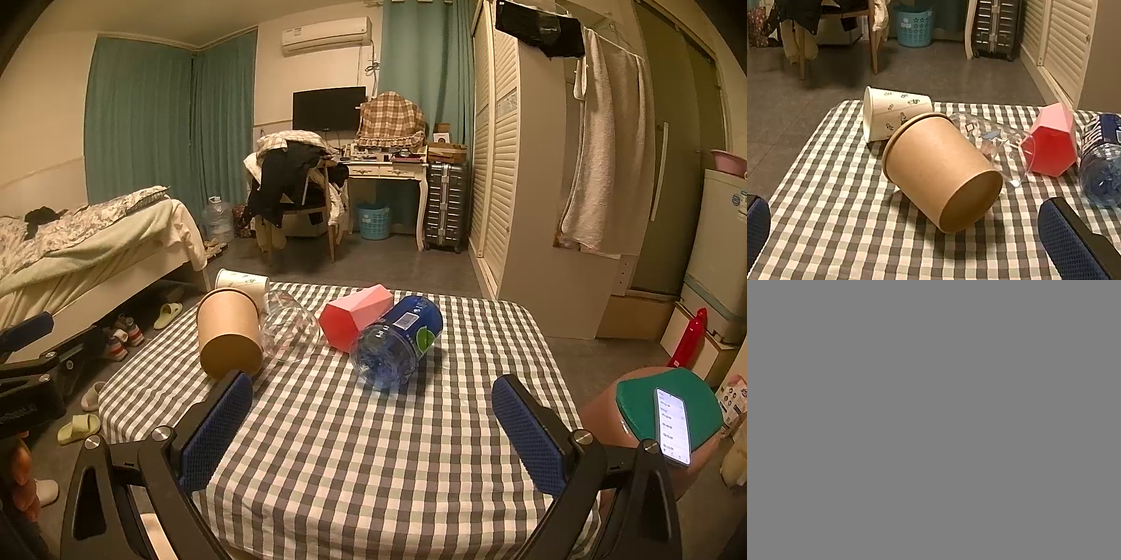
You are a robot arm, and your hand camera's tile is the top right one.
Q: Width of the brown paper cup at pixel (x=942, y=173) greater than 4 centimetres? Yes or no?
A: yes
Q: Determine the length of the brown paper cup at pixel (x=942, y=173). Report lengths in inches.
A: around 4.6 inches
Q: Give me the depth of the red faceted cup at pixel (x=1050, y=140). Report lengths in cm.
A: around 34.6 centimetres
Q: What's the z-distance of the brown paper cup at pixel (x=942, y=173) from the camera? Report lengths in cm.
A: around 26.7 centimetres
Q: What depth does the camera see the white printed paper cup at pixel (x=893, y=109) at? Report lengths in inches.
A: around 15.9 inches
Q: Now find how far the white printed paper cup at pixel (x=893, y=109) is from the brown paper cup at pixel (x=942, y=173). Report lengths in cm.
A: around 15.2 centimetres
